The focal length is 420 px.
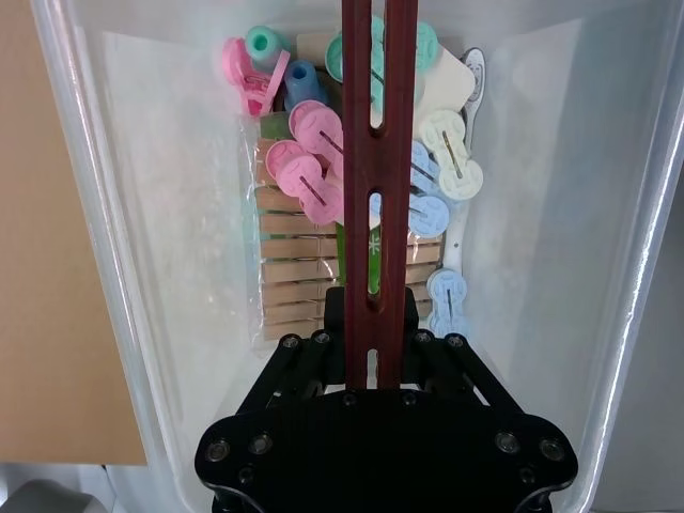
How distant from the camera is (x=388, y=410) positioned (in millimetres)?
119

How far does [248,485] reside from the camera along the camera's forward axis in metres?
0.099

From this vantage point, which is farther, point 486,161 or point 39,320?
point 39,320

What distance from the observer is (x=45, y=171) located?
331 mm

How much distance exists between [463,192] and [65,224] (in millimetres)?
318

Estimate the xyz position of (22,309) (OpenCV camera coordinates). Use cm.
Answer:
(-28.8, 4.7, 37.7)

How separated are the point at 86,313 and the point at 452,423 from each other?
37.1 cm

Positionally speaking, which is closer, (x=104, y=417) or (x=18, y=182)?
(x=18, y=182)

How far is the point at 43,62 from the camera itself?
0.985 ft

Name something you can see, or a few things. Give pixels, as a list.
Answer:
- slotted bar [376,160]

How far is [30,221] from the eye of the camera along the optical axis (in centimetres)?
34.6

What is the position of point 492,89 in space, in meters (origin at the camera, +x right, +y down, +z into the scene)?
(0.097, -0.107, 0.265)

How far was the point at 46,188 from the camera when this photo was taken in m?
0.335

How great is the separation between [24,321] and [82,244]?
104 millimetres

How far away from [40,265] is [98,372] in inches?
4.54

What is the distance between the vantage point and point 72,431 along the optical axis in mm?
430

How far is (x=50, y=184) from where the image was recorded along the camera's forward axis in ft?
1.097
